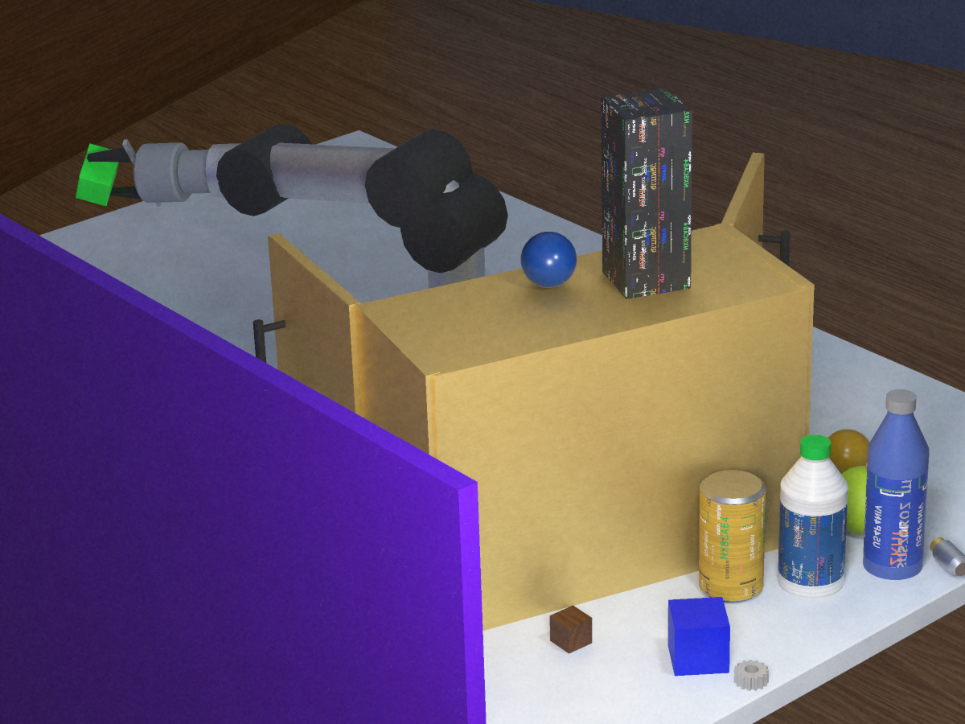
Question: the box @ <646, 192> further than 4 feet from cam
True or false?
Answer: True.

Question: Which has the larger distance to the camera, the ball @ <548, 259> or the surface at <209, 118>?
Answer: The surface at <209, 118>.

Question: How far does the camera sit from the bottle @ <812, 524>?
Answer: Roughly 8.1 feet.

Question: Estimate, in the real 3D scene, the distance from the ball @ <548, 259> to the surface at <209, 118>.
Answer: Roughly 11.6 feet.

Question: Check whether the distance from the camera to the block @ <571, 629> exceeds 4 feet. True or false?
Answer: True.

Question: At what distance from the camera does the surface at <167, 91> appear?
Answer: Roughly 19.6 feet.

